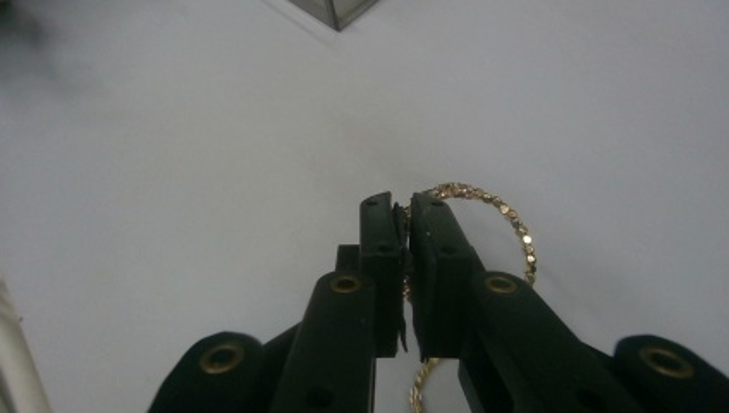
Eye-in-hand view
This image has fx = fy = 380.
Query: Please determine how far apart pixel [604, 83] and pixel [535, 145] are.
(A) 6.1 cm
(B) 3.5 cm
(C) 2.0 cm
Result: (A)
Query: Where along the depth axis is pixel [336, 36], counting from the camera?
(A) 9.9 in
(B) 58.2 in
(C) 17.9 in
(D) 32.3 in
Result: (A)
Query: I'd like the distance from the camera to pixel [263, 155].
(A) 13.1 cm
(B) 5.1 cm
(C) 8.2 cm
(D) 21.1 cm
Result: (D)
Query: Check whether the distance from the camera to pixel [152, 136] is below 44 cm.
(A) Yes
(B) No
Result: (A)
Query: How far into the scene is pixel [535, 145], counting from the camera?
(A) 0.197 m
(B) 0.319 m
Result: (A)
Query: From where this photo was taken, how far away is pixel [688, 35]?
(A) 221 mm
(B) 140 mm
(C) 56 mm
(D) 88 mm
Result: (A)
